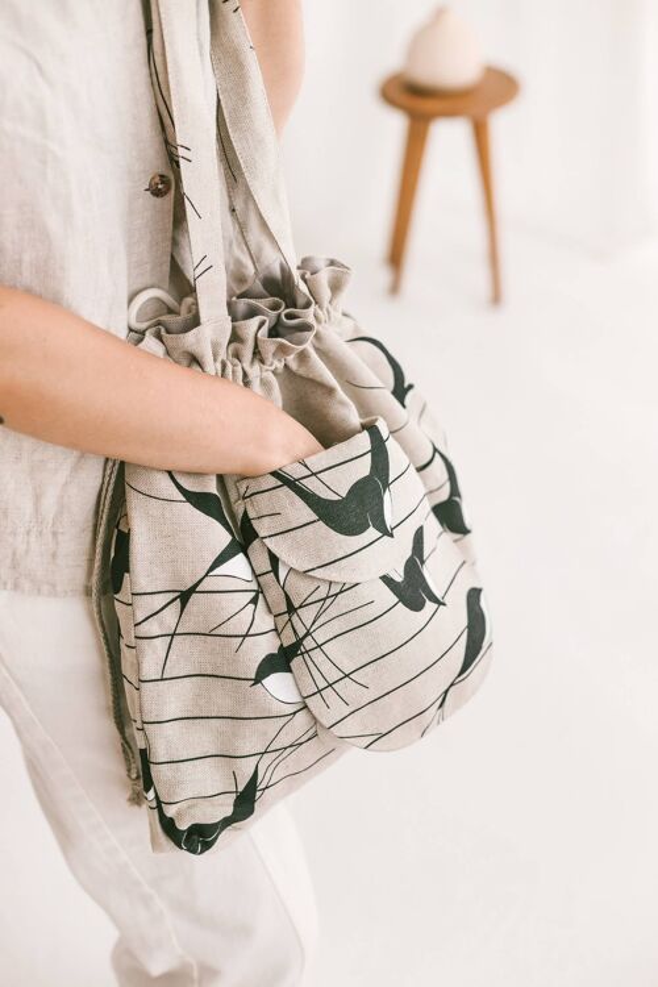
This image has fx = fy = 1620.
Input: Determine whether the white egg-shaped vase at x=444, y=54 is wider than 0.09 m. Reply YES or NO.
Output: YES
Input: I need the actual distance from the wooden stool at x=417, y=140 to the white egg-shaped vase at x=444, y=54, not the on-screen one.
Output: 0.19 m
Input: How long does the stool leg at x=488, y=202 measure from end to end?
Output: 0.37 m
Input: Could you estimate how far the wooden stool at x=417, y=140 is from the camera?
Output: 3.27 m
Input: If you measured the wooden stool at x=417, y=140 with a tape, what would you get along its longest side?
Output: 0.41 m
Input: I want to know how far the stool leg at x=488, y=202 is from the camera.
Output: 3.35 m
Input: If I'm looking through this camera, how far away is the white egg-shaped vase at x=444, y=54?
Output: 3.16 m
